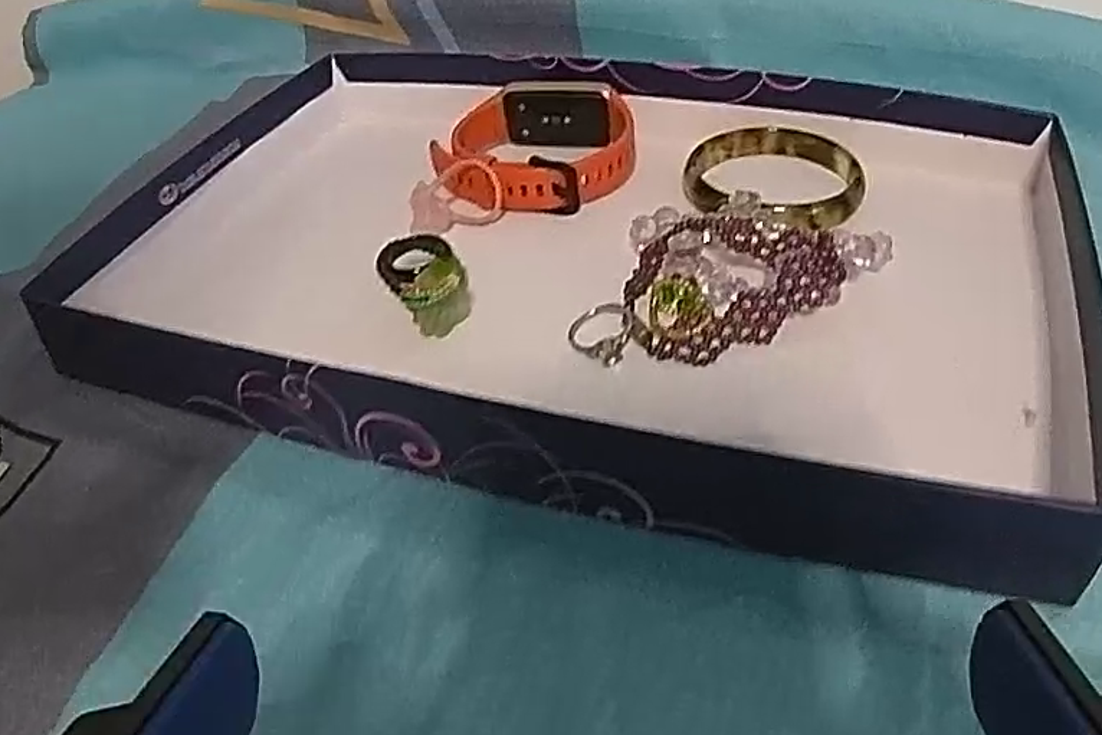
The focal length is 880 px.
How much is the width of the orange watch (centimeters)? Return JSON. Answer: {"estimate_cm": 7.2}
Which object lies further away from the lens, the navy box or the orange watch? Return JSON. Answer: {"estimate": "orange watch"}
